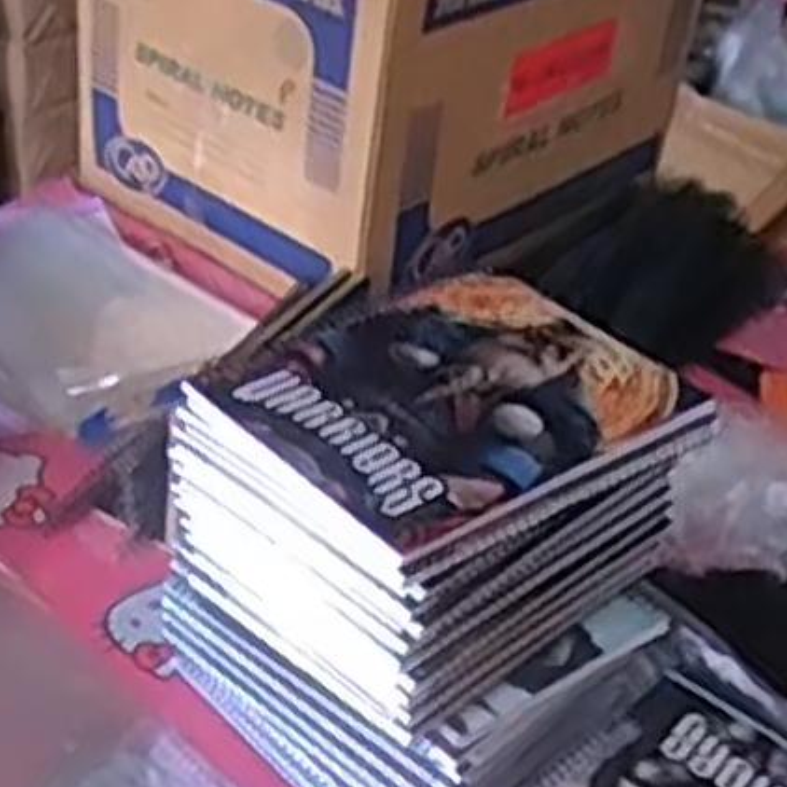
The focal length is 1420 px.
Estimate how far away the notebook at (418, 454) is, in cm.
65.8
